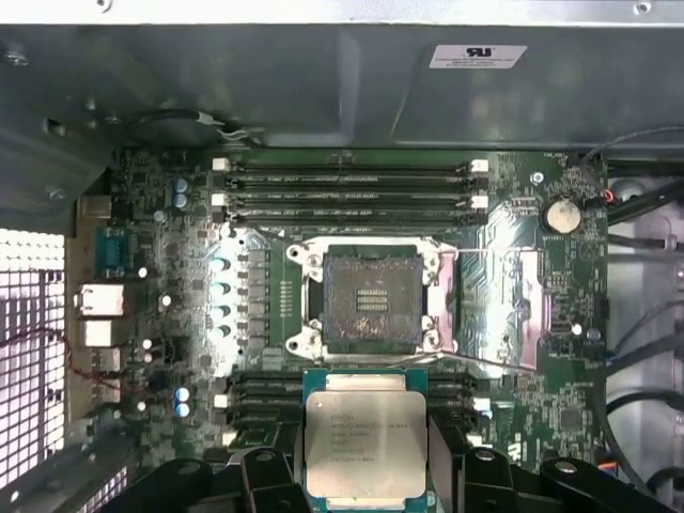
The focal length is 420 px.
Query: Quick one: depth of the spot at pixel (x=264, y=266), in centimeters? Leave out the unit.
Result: 25.6
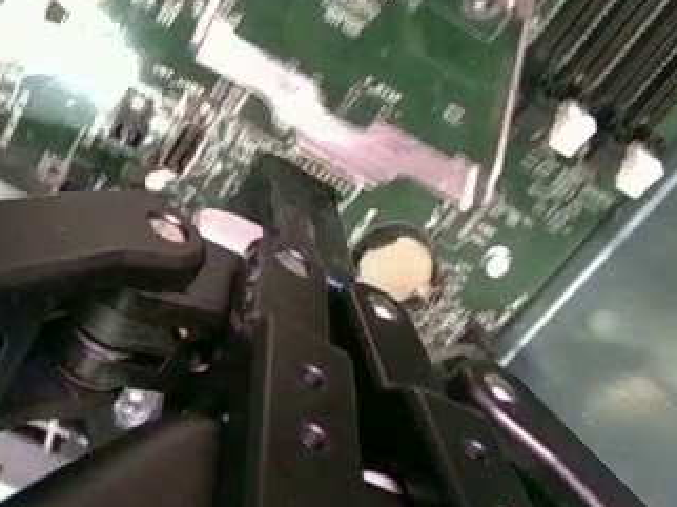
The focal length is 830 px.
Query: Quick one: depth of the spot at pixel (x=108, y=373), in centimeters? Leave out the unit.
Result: 10.6
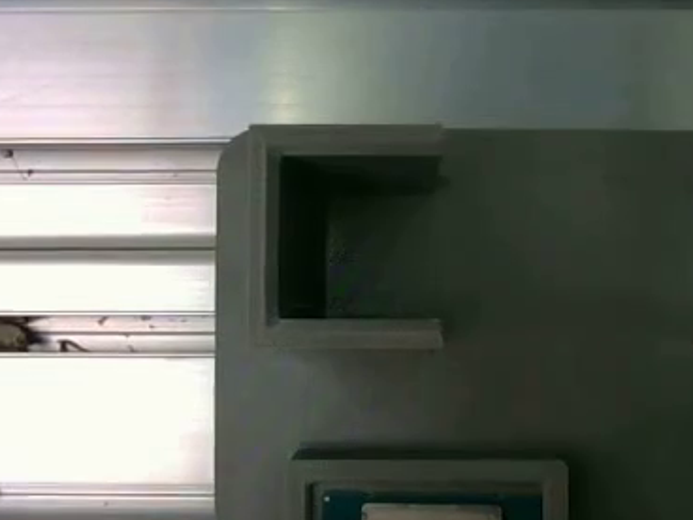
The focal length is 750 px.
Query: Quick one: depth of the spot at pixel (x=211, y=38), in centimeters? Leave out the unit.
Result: 17.7
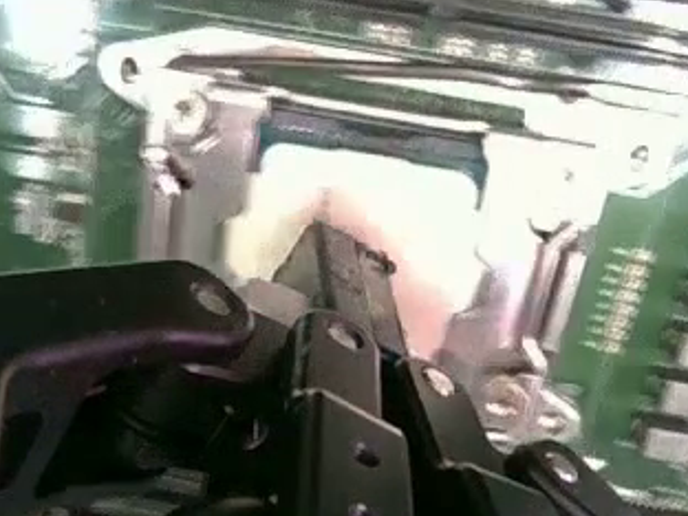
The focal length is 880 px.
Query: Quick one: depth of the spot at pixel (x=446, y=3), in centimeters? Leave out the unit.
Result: 15.6
